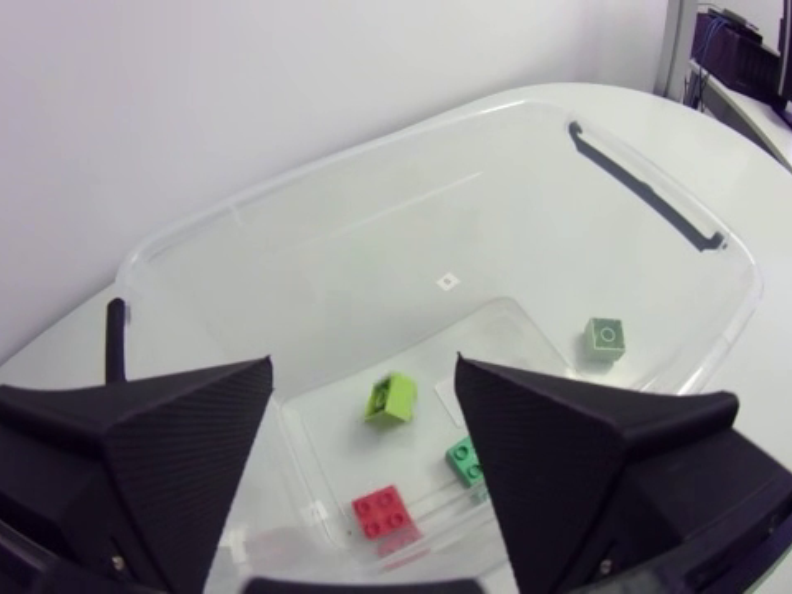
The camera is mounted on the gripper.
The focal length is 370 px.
- Where in the image can you see a lime brick? If it isn't there, say "absent".
= (390, 398)
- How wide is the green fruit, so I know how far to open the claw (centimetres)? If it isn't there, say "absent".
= absent
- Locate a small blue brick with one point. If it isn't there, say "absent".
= absent
- At which pixel can you see the red brick, and how far away, in centimetres? If it isn't there, say "absent".
= (385, 512), 20.6 centimeters
- Compute the depth of the dark green brick at (608, 337) in camera coordinates. Report lengths in centimetres. If it isn't there, say "absent".
= 26.0
